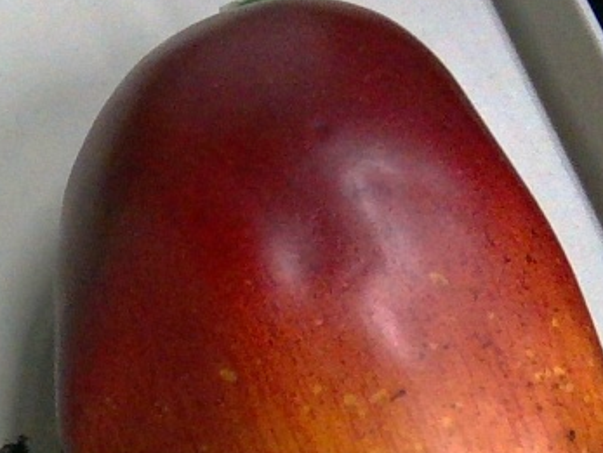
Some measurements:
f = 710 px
[request] What is the depth value of the point at (106, 294)? Roughly is fine.
[reply] Around 7 cm.
[request] From where this photo was taken, how far away is the point at (553, 151)? Roughly is fine.
[reply] Around 13 cm.
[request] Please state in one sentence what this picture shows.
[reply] The picture shows a close-up view of a smooth, speckled fruit, apparently a mango, with dark red skin that turns orange towards the bottom of the frame, lying on a pale surface.
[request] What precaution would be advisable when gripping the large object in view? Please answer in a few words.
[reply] Grip gently to avoid bruising.
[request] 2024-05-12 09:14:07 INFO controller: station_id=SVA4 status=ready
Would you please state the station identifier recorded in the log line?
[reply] The recorded station identifier is SVA4.
[request] Estimate the distance from the camera to the mango @ (357, 380). Roughly is fine.
[reply] Around 6 cm.
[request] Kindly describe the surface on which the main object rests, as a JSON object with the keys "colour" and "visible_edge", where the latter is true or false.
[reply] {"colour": "pale grey or white", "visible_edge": true}
[request] Distance, the point at (560, 273) to the point at (106, 294)? Roughly is fine.
[reply] Around 5 cm.
